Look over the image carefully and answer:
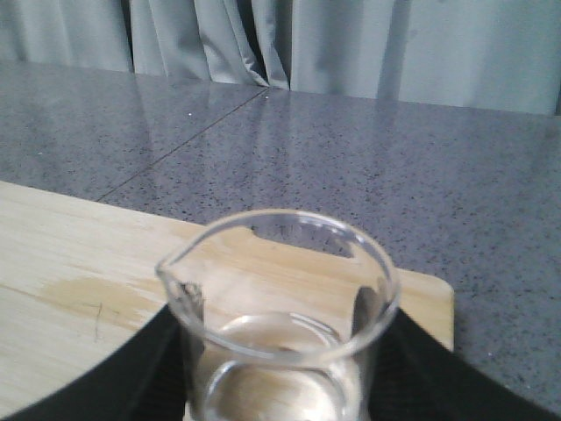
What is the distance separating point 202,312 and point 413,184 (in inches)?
9.21

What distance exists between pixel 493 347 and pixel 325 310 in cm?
9.2

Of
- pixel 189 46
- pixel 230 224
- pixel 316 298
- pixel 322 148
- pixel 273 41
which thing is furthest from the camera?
pixel 189 46

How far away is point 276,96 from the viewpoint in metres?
0.509

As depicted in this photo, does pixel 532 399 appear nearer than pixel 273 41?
Yes

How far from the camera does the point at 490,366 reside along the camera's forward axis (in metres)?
0.169

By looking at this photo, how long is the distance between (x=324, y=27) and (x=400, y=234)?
1.080 ft

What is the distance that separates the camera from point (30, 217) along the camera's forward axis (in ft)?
0.744

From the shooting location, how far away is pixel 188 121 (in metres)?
0.426

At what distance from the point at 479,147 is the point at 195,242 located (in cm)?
33.7

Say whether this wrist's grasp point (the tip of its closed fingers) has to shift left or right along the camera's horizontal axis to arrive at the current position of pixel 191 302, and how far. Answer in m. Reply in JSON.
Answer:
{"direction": "left", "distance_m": 0.023}

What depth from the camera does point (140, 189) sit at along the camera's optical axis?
0.296 m

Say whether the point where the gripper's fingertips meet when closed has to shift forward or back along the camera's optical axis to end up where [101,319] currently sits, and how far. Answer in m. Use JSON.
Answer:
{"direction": "forward", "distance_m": 0.045}

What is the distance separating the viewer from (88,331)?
0.515ft

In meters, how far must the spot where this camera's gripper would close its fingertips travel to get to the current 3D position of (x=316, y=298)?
0.016

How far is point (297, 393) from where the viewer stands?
0.088 m

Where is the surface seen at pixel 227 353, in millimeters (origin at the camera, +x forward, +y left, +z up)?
(80, 10, -28)

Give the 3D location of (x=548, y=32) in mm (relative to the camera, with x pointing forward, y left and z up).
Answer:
(429, -263, 168)

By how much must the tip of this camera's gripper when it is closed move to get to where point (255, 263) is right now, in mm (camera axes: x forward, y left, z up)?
(15, 9, 13)

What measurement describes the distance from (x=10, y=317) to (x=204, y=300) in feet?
0.328

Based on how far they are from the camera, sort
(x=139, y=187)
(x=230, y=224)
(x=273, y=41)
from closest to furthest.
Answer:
(x=230, y=224) → (x=139, y=187) → (x=273, y=41)

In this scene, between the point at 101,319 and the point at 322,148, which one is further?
the point at 322,148

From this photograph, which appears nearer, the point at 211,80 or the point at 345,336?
the point at 345,336

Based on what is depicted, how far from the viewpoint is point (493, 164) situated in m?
0.343

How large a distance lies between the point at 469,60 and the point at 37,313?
1.524ft

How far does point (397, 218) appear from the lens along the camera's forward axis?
266 mm

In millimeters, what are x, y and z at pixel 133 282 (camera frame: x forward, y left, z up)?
(181, 63, -34)
